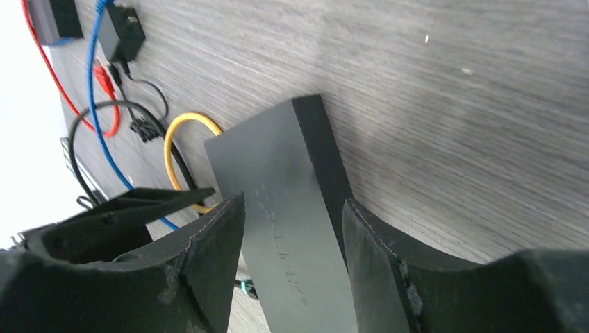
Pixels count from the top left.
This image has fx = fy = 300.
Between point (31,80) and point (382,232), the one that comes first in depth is point (382,232).
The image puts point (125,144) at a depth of 41.5cm.
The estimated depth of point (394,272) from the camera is 6.8cm.
